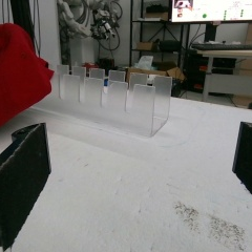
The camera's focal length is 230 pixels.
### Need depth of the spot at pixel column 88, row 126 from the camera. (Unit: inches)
roughly 12.8 inches

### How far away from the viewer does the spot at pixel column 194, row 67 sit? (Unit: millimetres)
roughly 2705 millimetres

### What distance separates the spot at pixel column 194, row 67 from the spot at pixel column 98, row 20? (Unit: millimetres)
roughly 1447 millimetres

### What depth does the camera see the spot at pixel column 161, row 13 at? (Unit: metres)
roughly 2.934 metres

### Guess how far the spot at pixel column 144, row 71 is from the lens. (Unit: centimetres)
roughly 251.9 centimetres

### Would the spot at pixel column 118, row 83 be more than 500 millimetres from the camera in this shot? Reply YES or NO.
NO

